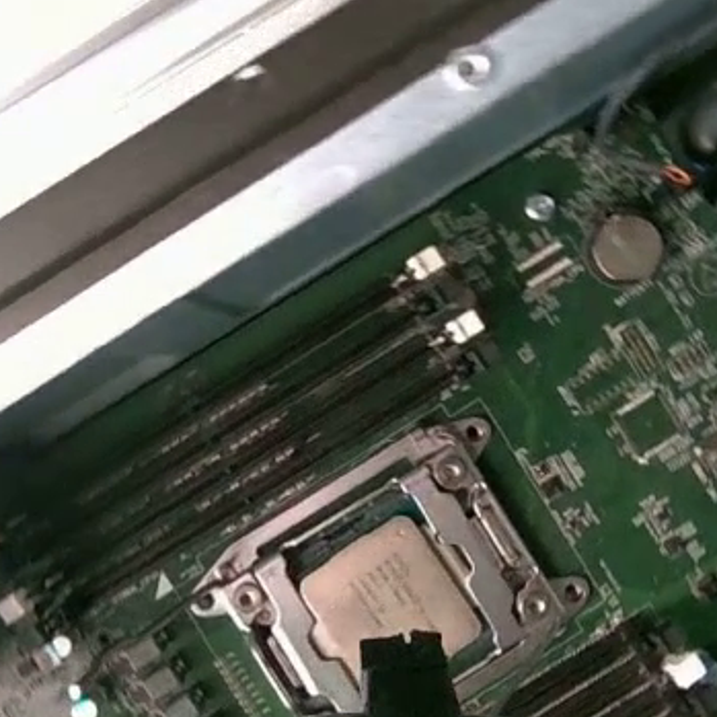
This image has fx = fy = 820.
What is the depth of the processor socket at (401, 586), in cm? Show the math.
Real span ≈ 8.2 cm
Endpoints: (265, 668), (509, 523)
Apparent span = √((509 - 265)² + (668 - 523)²) = 284 px
Depth = focal length · real span / apparent span = 820 · 8.2 / 284 = 23.7 cm
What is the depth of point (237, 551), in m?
0.241
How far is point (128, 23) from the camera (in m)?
0.262
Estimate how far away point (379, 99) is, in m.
0.092
